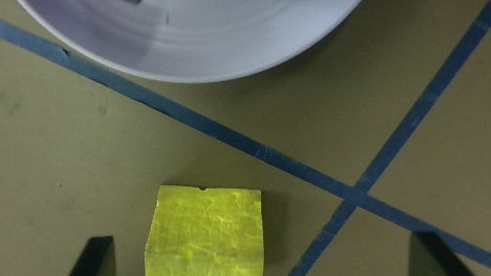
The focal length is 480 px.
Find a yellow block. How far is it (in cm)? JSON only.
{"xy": [205, 247], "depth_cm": 24.3}
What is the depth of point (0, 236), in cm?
31.2
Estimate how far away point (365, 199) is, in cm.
29.1
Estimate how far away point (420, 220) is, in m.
0.294
